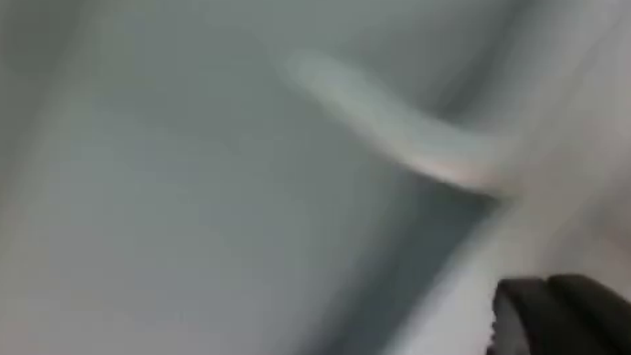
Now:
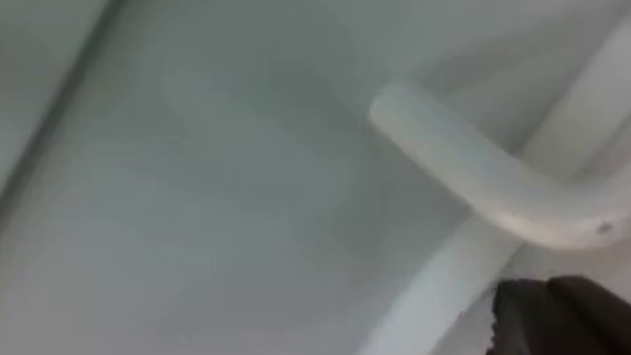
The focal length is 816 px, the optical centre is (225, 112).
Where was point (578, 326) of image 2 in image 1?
on the gripper
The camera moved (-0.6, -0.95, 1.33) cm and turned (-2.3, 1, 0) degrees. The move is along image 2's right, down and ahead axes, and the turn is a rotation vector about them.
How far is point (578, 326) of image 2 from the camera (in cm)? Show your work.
Same point in image 1: it moves with the camera, so can't triangulate
Depth by eye ≈ 10.0 cm
